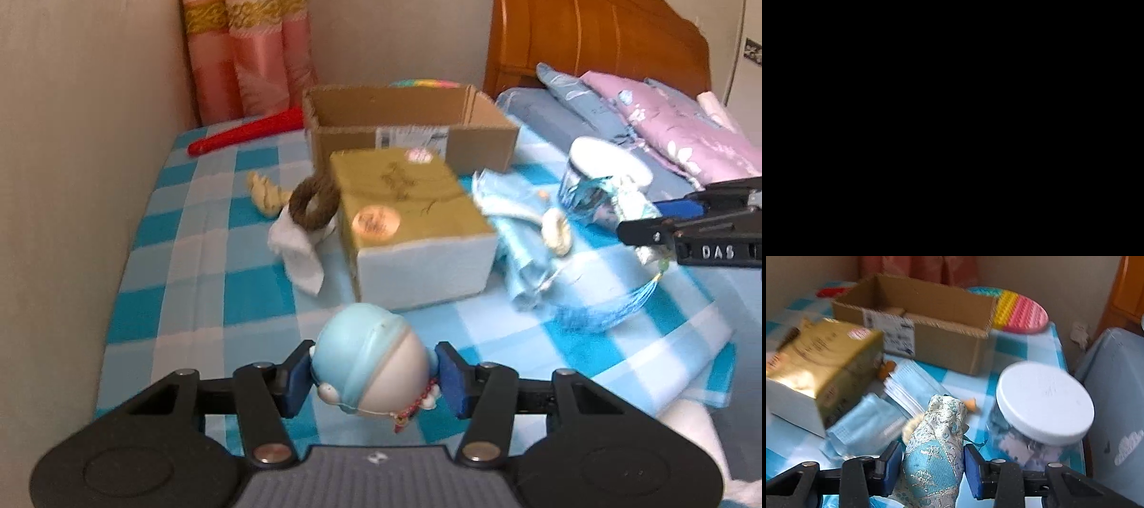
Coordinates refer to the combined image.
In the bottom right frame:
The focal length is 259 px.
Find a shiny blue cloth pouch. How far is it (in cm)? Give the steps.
Location: (935, 463)
Edges: (904, 451), (963, 462)
Size in pixels = √((963 - 904)² + (462 - 451)²) = 60 px
Actual size ≈ 2.9 cm
Distance from the camera = focal length × actual size / size in pixels = 259 × 2.9 / 60 = 12.5 cm
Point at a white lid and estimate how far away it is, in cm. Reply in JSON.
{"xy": [1044, 408], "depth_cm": 21.1}
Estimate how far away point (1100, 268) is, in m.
0.907
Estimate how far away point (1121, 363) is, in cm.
71.5
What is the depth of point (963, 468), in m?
0.125
